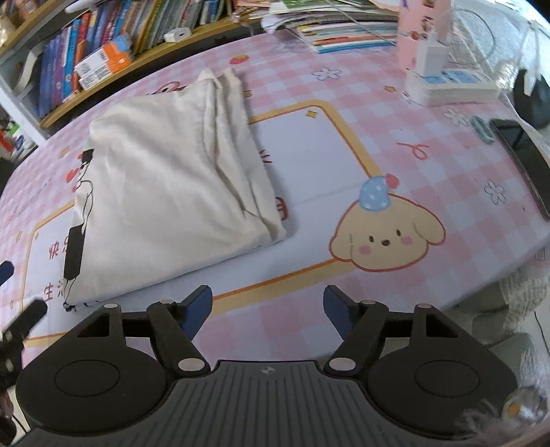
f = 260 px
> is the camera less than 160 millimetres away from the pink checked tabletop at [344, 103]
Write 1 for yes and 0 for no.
0
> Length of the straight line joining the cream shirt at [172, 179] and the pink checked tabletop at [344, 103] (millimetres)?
That's roughly 216 millimetres.
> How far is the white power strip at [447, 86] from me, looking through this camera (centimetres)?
The white power strip at [447, 86] sits about 22.5 centimetres away.
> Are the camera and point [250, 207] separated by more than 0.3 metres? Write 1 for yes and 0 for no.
0
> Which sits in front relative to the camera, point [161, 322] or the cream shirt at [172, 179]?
Point [161, 322], I think.
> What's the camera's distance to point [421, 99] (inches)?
About 9.7 inches from the camera.
